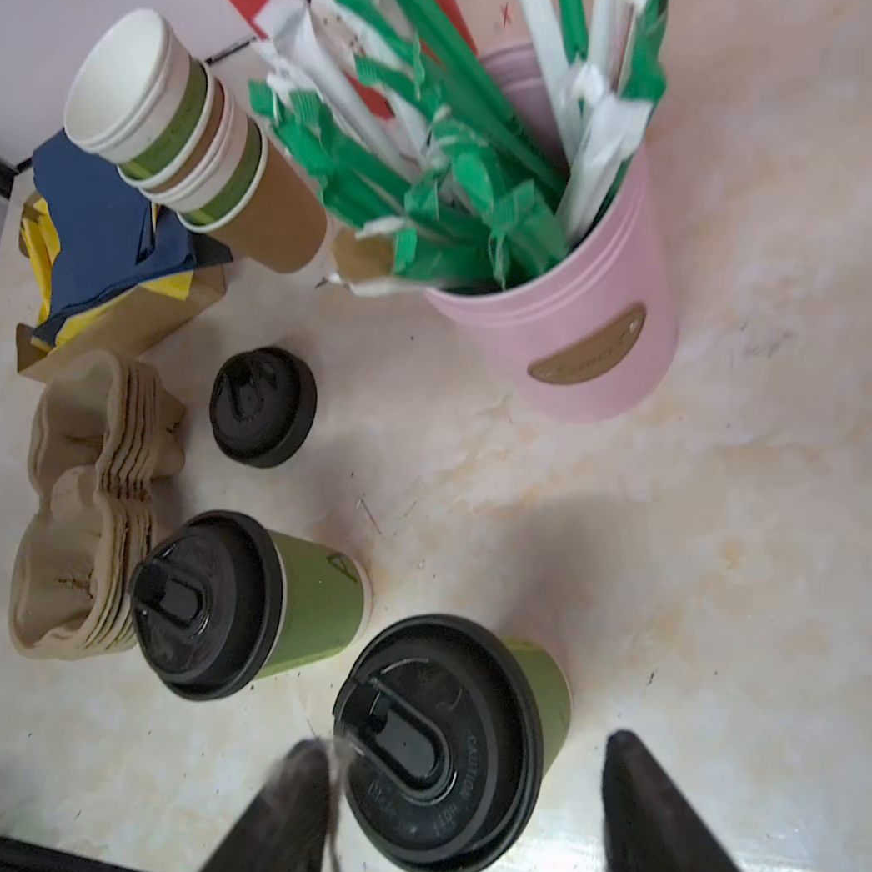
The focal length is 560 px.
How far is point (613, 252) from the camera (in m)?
0.204
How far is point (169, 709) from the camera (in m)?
0.427
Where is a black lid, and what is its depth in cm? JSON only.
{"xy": [266, 397], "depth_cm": 41.6}
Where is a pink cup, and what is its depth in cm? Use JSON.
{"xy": [578, 334], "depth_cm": 23.4}
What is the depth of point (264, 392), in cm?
41.8
